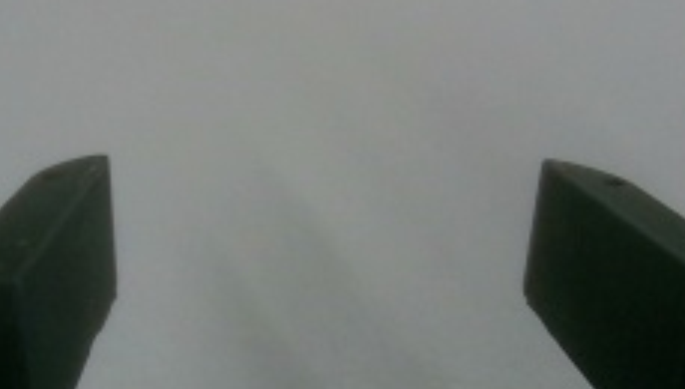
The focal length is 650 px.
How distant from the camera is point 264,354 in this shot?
178 millimetres

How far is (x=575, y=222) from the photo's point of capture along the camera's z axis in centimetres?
9.6

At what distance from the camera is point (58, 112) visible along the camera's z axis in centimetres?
19.8

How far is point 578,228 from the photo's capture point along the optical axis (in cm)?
9.6

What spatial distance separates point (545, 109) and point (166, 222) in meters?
0.131

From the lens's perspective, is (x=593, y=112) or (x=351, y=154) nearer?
(x=351, y=154)

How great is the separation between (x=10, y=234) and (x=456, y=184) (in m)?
0.155

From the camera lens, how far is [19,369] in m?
0.066

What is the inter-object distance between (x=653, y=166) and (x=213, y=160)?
141 mm

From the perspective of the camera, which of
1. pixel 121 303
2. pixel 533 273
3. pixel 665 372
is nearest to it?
pixel 665 372

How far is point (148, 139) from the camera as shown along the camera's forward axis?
0.199m

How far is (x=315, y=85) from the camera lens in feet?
0.709

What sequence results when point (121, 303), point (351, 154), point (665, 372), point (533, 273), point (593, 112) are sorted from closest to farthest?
point (665, 372) < point (533, 273) < point (121, 303) < point (351, 154) < point (593, 112)

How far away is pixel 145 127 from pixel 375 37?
86 millimetres

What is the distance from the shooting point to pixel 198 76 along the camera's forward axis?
0.212 m

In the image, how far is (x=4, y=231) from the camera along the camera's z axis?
7.4cm

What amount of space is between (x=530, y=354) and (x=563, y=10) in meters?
0.128

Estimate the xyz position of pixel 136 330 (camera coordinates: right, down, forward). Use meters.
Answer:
(-0.057, 0.037, 0.174)

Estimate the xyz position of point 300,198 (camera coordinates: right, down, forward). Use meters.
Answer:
(-0.013, 0.001, 0.198)

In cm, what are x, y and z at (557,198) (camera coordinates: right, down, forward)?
(3.1, 0.0, 10.0)

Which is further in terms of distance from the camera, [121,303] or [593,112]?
[593,112]

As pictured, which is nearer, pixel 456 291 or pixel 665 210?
pixel 665 210

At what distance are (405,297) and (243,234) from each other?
0.050m
